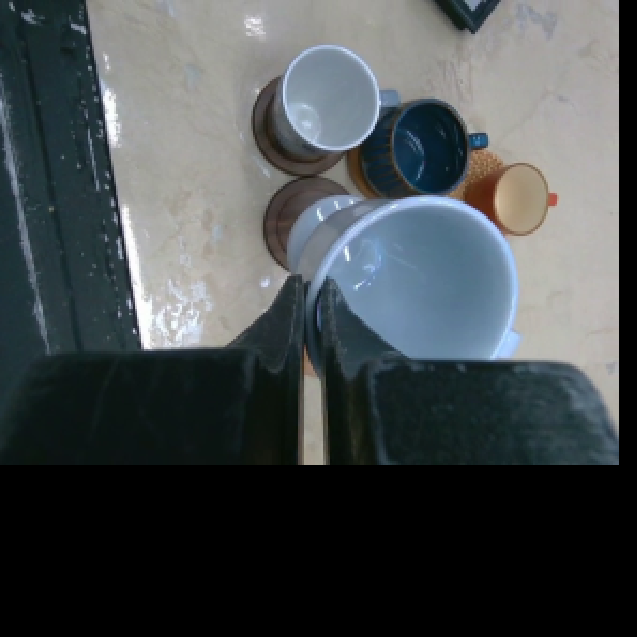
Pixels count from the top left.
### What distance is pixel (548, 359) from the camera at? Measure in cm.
roughly 3.3 cm

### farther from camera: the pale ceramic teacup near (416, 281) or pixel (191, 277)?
pixel (191, 277)

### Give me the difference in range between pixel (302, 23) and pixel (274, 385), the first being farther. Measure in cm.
roughly 28.7 cm

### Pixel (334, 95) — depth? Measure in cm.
roughly 29.0 cm

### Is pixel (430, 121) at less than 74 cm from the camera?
yes

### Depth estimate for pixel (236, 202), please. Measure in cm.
roughly 32.5 cm

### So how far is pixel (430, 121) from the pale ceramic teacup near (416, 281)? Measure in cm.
roughly 19.5 cm

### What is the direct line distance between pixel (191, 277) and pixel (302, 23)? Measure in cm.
roughly 24.0 cm

